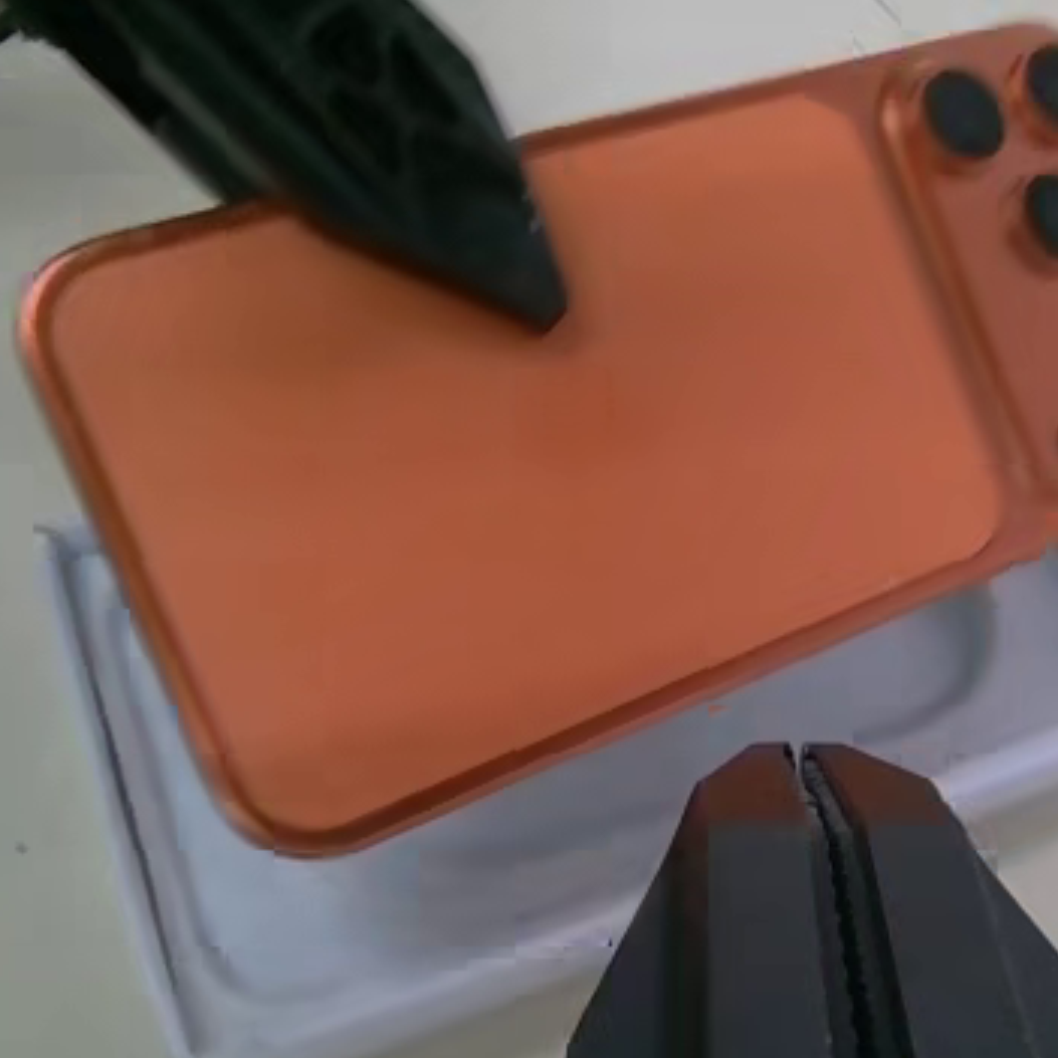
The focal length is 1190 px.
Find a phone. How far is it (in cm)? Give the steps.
Location: (872, 357)
Edges: (529, 139), (752, 673)
Span in the image = √((752 − 529)² + (673 − 139)²) = 579 px
Real span ≈ 7.6 cm
Distance from the camera = focal length × real span / span in the image = 1190 × 7.6 / 579 = 15.6 cm
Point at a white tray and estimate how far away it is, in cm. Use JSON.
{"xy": [290, 969], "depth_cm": 17.6}
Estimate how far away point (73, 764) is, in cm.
18.9
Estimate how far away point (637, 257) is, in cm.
15.9
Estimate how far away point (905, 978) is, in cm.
6.6
